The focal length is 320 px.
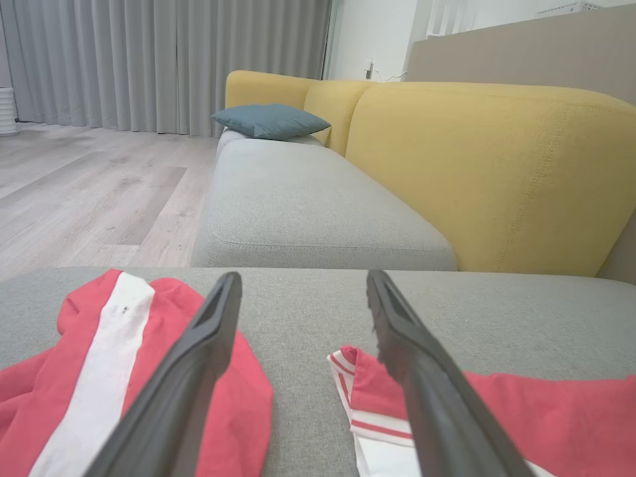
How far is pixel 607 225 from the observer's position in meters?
0.681

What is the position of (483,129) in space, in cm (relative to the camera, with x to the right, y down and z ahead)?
(36.7, -24.1, 73.8)

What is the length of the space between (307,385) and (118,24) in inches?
153.29

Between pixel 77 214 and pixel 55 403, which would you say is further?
pixel 77 214

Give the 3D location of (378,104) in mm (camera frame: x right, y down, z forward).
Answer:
(238, -528, 1306)

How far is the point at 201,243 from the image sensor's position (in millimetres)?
636

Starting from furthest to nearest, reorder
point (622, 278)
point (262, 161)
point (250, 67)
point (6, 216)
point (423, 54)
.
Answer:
point (250, 67)
point (423, 54)
point (6, 216)
point (262, 161)
point (622, 278)

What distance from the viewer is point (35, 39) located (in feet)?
9.308

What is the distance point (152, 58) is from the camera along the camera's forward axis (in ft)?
10.257

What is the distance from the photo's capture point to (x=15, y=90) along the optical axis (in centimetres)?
295.7

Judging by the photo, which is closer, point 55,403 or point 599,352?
point 55,403

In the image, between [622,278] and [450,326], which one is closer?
[450,326]

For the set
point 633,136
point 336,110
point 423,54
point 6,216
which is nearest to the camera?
point 633,136

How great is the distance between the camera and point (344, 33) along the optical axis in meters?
2.808

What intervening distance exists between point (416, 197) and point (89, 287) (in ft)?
2.857

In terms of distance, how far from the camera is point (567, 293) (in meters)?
0.507

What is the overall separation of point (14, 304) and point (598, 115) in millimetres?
921

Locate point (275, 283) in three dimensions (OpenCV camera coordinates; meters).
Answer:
(-0.056, 0.059, 0.422)

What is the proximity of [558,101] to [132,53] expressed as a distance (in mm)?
3648

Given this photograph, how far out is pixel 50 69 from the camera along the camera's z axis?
296.6cm

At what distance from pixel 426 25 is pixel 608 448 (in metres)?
1.934

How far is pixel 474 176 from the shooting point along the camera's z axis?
749mm

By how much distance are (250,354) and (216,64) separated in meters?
3.667
